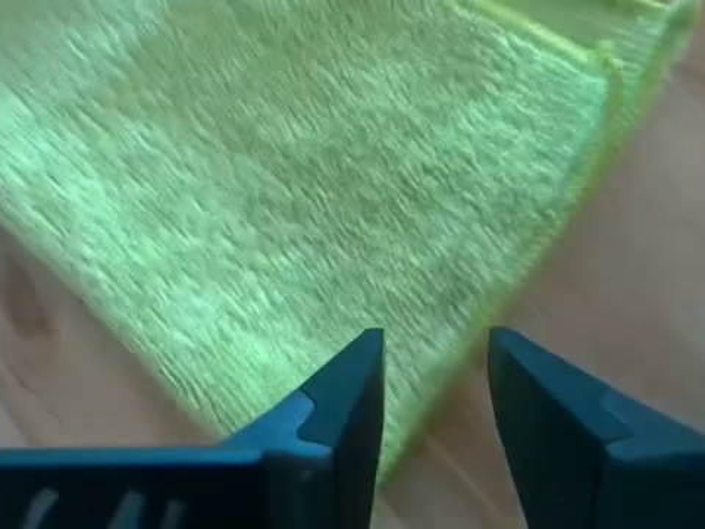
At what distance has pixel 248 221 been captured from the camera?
0.15m

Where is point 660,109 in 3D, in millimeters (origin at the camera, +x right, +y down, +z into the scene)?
(78, -40, 114)

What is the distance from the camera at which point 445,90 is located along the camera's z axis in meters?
0.13

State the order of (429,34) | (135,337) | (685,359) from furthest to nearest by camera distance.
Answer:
(135,337) > (429,34) > (685,359)

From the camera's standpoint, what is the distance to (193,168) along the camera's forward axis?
6.38 inches

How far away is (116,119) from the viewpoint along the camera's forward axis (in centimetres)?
17.5

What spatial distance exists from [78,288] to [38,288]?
21 millimetres

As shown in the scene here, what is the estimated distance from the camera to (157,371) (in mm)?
159

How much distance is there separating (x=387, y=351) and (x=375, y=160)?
0.06 m

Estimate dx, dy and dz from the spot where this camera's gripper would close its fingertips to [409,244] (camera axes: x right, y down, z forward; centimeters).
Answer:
(-0.4, -2.5, 2.6)

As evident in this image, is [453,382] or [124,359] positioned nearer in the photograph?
[453,382]

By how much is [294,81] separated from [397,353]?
9.0 cm

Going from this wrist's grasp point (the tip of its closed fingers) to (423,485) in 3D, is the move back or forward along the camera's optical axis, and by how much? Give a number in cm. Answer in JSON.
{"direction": "forward", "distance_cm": 1.9}

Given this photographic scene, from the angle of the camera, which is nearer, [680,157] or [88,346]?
[680,157]

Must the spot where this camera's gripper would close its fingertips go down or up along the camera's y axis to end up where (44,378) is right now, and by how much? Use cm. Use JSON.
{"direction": "down", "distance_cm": 2.1}

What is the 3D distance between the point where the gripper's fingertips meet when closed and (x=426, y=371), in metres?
0.02

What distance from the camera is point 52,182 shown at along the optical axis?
0.18 meters

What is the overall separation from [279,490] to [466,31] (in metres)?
0.13

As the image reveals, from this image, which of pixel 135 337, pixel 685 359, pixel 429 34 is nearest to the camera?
pixel 685 359

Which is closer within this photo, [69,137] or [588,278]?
[588,278]

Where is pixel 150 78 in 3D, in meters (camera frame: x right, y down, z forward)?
(-0.070, -0.065, 0.172)

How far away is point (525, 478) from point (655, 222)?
7.3 centimetres

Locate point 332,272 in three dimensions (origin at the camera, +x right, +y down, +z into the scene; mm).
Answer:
(-5, 2, 141)

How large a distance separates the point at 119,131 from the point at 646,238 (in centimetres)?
17.2

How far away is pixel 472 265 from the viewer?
12.7cm

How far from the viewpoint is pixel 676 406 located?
0.353ft

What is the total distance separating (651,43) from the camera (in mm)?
115
